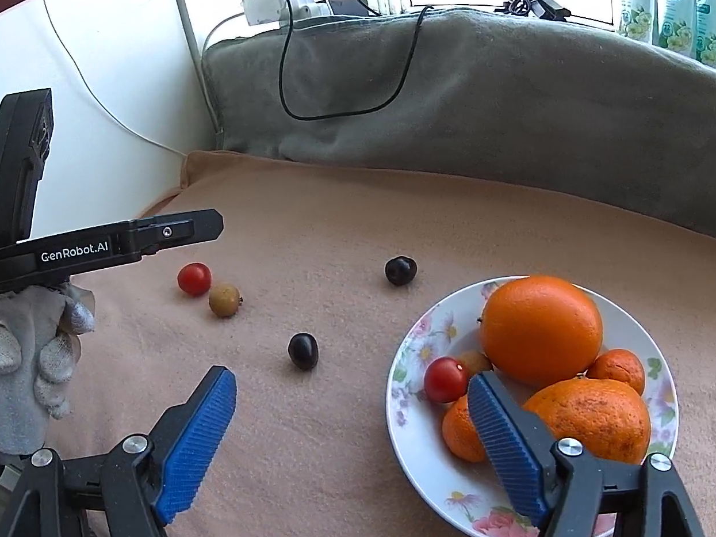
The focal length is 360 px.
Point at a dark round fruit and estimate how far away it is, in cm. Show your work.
Pixel: (303, 348)
Edge pixels: (303, 332), (303, 370)
Apparent span = 370 - 332 = 38 px
Real span: about 2.5 cm
Distance = focal length * real span / apparent span = 360 * 2.5 / 38 = 23.7 cm
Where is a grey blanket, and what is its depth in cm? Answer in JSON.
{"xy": [571, 109], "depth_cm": 25.2}
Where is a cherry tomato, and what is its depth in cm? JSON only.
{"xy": [195, 278], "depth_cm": 31.2}
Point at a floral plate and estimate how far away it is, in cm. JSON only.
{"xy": [466, 494], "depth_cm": 14.2}
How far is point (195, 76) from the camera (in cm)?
46.3
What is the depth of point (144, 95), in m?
0.400
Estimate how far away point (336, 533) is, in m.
0.153
